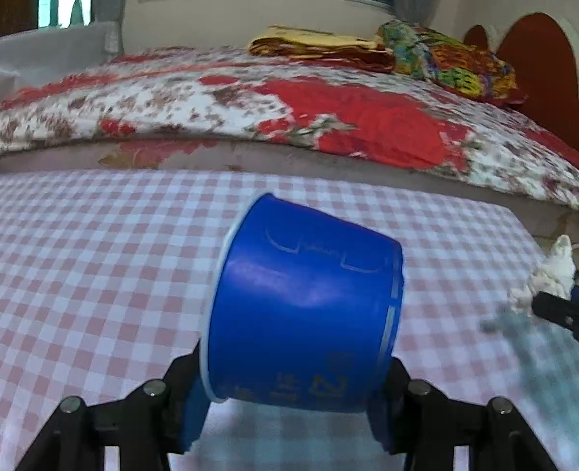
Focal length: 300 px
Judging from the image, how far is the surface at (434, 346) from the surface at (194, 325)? Approximately 17.8cm.
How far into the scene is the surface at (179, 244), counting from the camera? Approximately 25.5cm.
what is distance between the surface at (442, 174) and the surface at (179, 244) Approximately 36.4cm.
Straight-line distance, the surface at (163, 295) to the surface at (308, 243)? Approximately 16.4cm.
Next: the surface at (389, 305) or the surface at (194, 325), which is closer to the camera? The surface at (389, 305).
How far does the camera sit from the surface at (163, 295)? Approximately 21.0cm.
